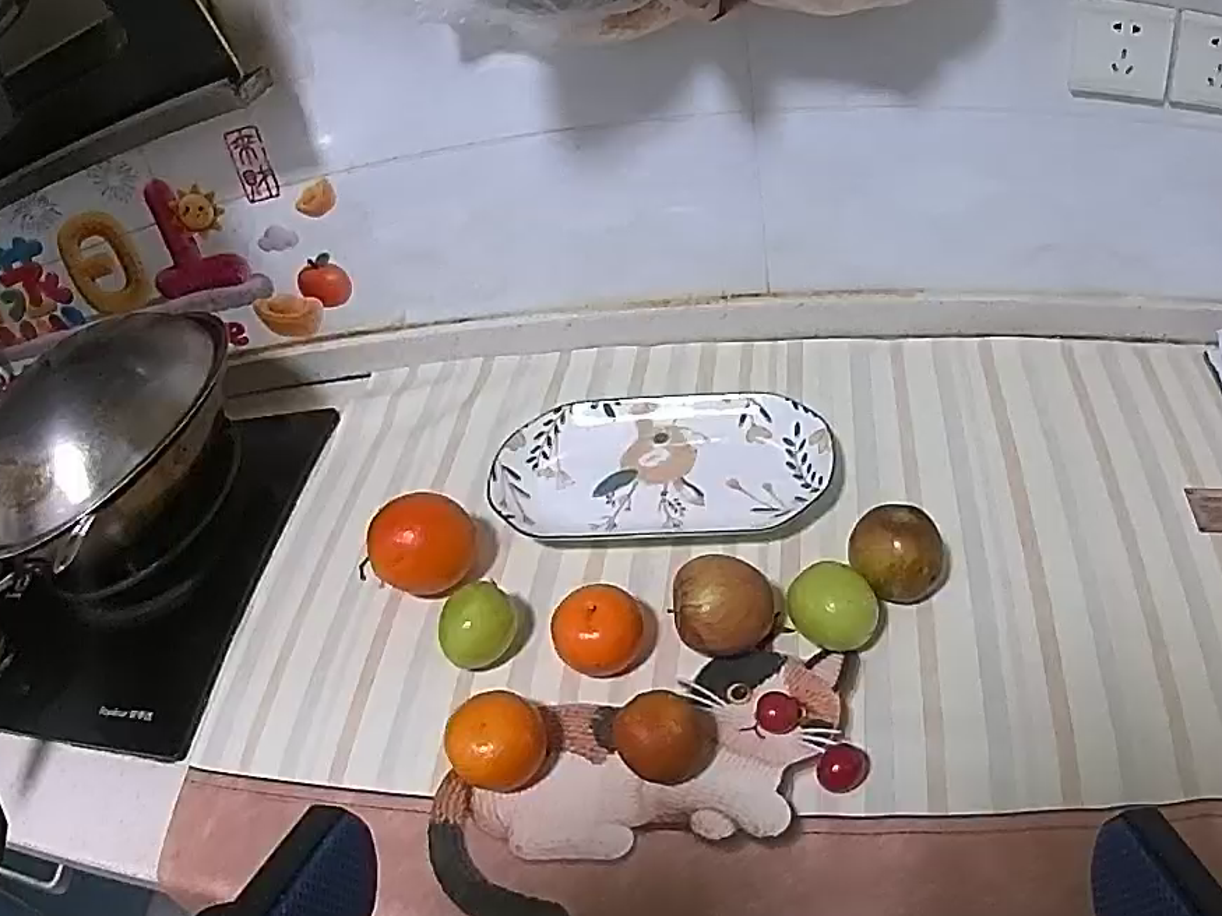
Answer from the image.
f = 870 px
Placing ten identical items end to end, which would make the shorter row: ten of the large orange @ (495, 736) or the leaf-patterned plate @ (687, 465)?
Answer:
The large orange.
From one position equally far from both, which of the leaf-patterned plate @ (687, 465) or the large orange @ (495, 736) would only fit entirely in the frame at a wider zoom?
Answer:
The leaf-patterned plate.
